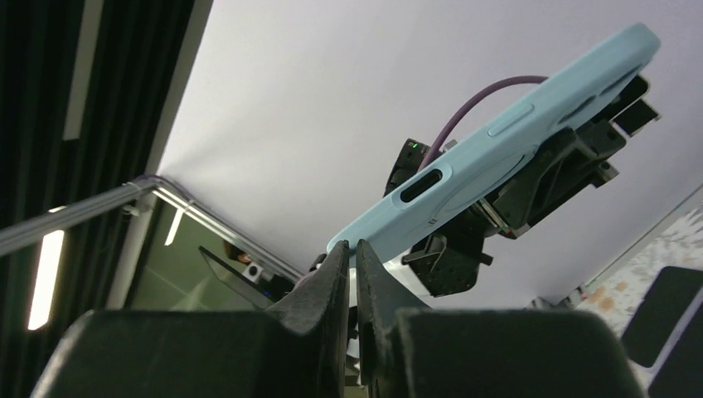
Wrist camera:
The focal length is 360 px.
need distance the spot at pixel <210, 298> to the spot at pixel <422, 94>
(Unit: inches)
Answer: 122.9 in
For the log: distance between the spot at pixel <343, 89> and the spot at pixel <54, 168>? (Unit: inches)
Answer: 83.9 in
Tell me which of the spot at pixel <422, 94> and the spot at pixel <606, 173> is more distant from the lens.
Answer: The spot at pixel <422, 94>
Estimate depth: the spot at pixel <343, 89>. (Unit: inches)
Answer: 28.3 in
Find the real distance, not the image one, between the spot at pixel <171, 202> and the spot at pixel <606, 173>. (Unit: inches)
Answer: 36.3 in
